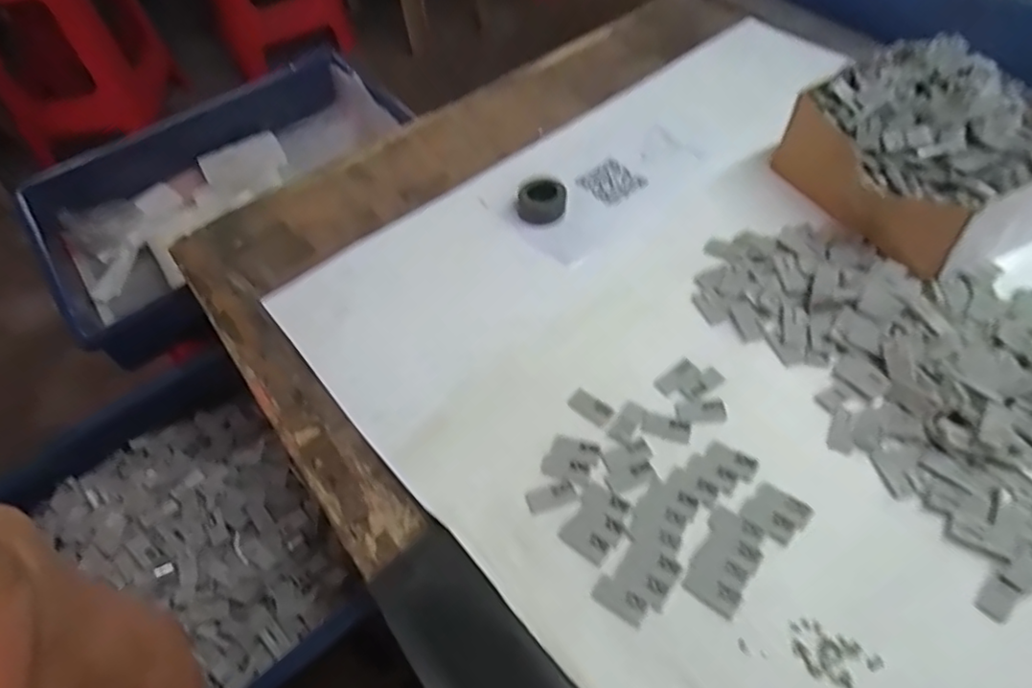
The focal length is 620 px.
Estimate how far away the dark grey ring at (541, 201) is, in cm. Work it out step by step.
Edge pixels: (515, 202), (566, 202)
Actual size ≈ 4.0 cm
Size in pixels = 566 − 515 = 51 px
Depth = focal length × actual size ÷ size in pixels = 620 × 4.0 ÷ 51 = 48.6 cm
